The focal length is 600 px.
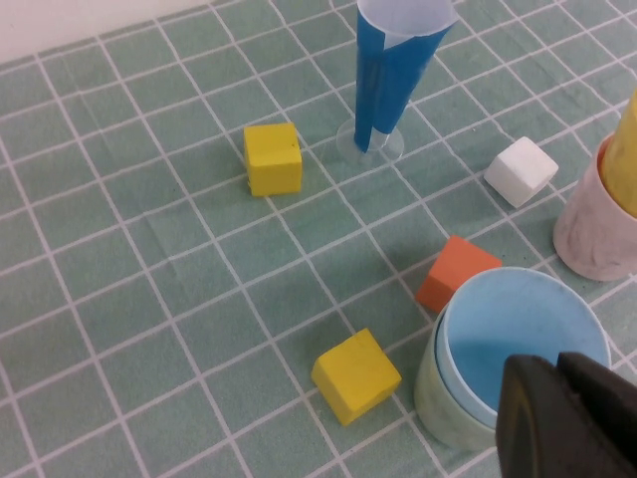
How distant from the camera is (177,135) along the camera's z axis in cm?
48.3

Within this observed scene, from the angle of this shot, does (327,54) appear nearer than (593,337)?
No

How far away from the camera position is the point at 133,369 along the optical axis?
0.378 meters

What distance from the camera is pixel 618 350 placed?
1.363ft

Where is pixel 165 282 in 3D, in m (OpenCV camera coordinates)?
(-0.106, 0.024, 0.412)

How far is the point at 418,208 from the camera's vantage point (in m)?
0.464

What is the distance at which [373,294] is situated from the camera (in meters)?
0.421

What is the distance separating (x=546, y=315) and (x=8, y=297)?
32.9 centimetres

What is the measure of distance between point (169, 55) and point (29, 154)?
0.150 meters

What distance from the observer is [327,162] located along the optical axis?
48.2 cm

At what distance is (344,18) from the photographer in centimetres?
58.1

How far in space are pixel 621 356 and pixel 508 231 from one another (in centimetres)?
11.5

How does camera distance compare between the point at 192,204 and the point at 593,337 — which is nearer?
the point at 593,337

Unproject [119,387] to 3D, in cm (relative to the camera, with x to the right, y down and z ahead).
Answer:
(-12.3, 8.6, 37.1)

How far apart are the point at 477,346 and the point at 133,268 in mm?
233

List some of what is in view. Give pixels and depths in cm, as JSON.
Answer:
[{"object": "light blue cup", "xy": [518, 335], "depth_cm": 31.8}, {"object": "pale green cup", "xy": [438, 398], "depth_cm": 31.7}]

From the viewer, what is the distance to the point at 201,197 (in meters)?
0.454

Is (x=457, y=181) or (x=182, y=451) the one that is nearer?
(x=182, y=451)
